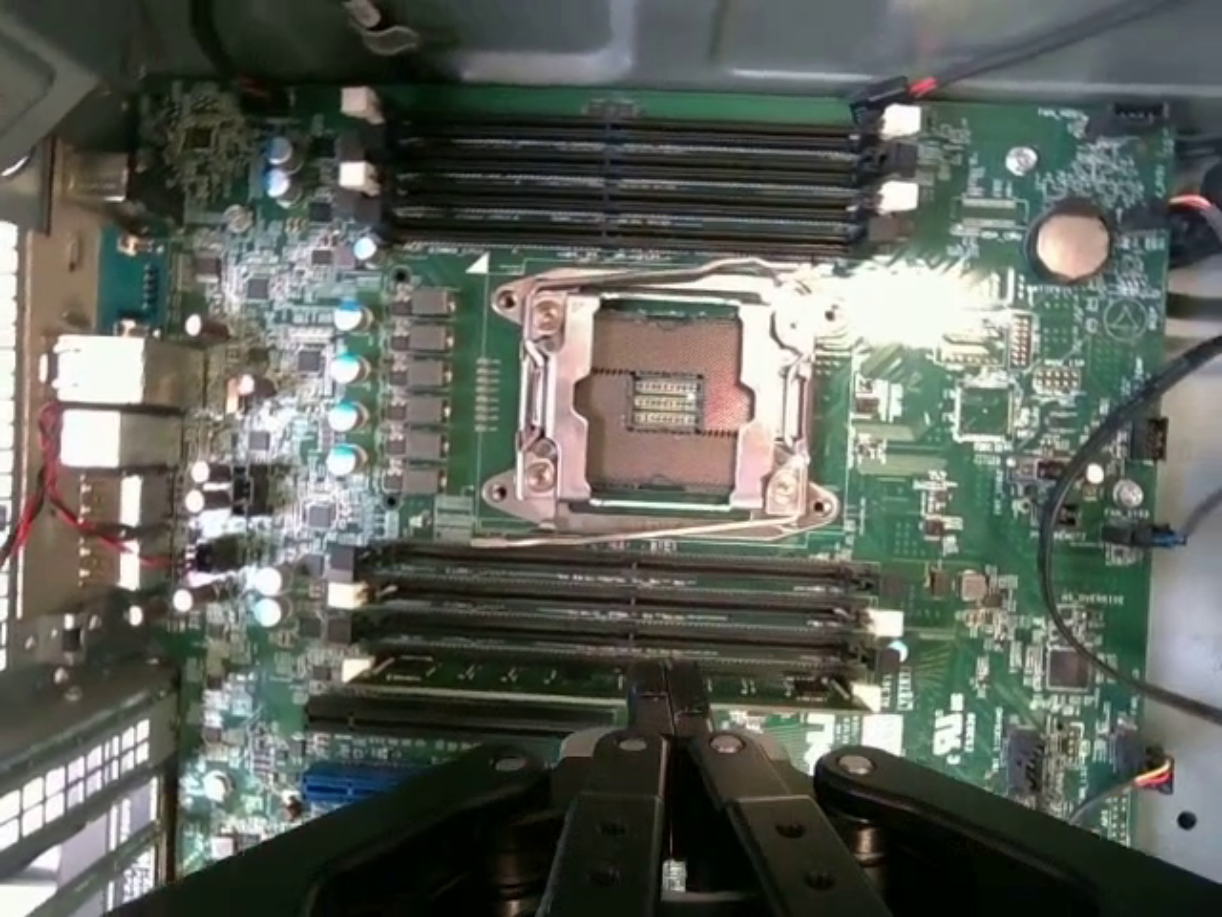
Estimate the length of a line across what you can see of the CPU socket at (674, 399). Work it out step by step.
Actual size ≈ 8.2 cm
Endpoints: (520, 399), (810, 399)
Size in the image = 810 - 520 = 290 px
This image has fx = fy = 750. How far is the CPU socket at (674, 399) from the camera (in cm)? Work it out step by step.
Distance from the camera = focal length * actual size / size in the image = 750 * 8.2 / 290 = 21.2 cm
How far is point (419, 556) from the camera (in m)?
0.22
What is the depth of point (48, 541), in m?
0.20
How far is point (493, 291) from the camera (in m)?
0.22
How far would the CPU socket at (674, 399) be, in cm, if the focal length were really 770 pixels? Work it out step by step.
Distance from the camera = focal length * actual size / size in the image = 770 * 8.2 / 290 = 21.8 cm
